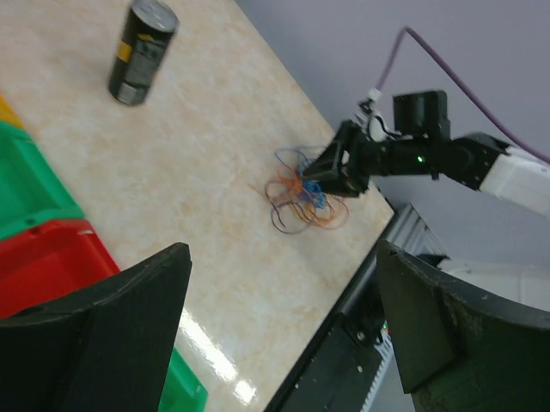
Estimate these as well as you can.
- sensor-to-spot at pixel column 494, row 383 distance (centimeters): 6.5
- estimated 3D distance, the spot at pixel column 431, row 300 to the spot at pixel column 28, row 196 (centimeters): 42.1
- far object the spot at pixel column 205, row 352 vs the spot at pixel column 172, row 81: spot at pixel column 172, row 81
